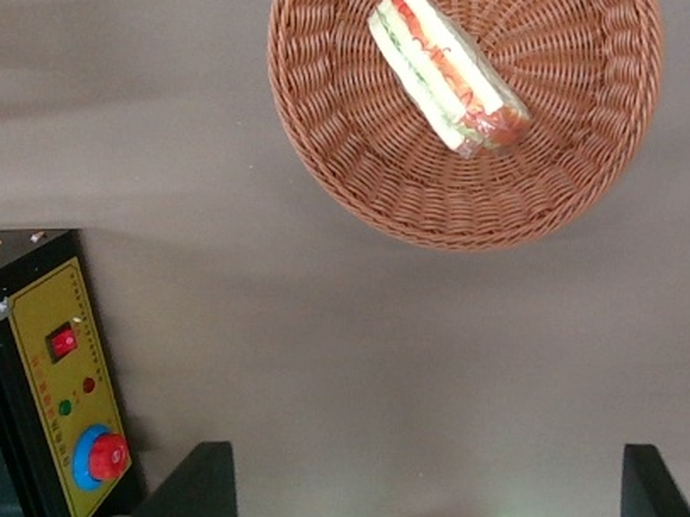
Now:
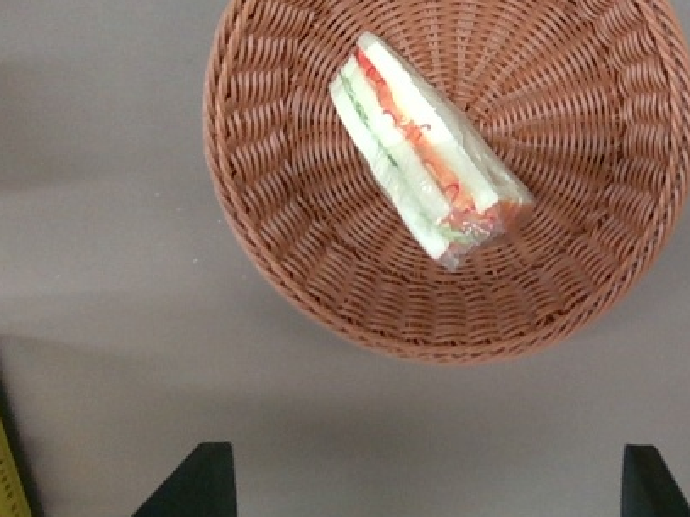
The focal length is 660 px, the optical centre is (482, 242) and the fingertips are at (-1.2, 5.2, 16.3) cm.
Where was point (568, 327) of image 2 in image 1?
[556, 221]
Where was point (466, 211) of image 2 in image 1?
[478, 112]
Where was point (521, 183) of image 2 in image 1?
[521, 102]
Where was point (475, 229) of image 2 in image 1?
[485, 126]
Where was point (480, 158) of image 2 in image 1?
[489, 75]
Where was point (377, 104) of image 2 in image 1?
[408, 32]
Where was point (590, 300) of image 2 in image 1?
[574, 199]
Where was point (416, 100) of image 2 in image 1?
[439, 29]
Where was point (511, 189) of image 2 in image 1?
[513, 102]
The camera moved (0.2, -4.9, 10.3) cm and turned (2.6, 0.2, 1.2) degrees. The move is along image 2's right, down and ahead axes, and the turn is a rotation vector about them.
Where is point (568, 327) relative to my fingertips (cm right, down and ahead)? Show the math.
Same point in image 1: (556, 221)
Lens distortion: small
Corrected for the turn = (556, 221) rotated by (-2.6, -0.2, -1.2) degrees = (553, 249)
Parallax in y = 249 - 327 = -78 px
Pixels from centre = 249 - 242 = 7 px
Depth = (focal length × move down - pixels from centre × move ahead) / parallax = (660 × (-4.9) - 7 × 10.3) / (-78) = (-3234 - 72.1) / (-78) = -3306.1 / (-78) = 42.4 cm
Right of the camera = (x - centre x) × depth / focal length = (568 - 482) × 42.4 / 660 = 5.5 cm
Down from the camera = (y - centre y) × depth / focal length = (327 - 242) × 42.4 / 660 = 5.5 cm
From the fingertips = (right, down, depth) - fingertips = (5.5, 5.5, 42.4) - (-1.2, 5.2, 16.3) = (6.7, 0.3, 26.1) cm
Between the fingers? no
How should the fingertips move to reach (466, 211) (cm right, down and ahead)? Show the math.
Same point in image 1: (478, 112)
Lens distortion: small
Corrected for the turn = (478, 112) rotated by (-2.6, -0.2, -1.2) degrees = (473, 143)
Parallax in y = 143 - 211 = -68 px
Pixels from centre = 143 - 242 = -99 px
Depth = (focal length × move down - pixels from centre × move ahead) / parallax = (660 × (-4.9) - (-99) × 10.3) / (-68) = (-3234 - (-1019.7)) / (-68) = -2214.3 / (-68) = 32.6 cm
Right of the camera = (x - centre x) × depth / focal length = (466 - 482) × 32.6 / 660 = -0.8 cm
Down from the camera = (y - centre y) × depth / focal length = (211 - 242) × 32.6 / 660 = -1.5 cm
From the fingertips = (right, down, depth) - fingertips = (-0.8, -1.5, 32.6) - (-1.2, 5.2, 16.3) = (0.4, -6.7, 16.3) cm
Between the fingers? no
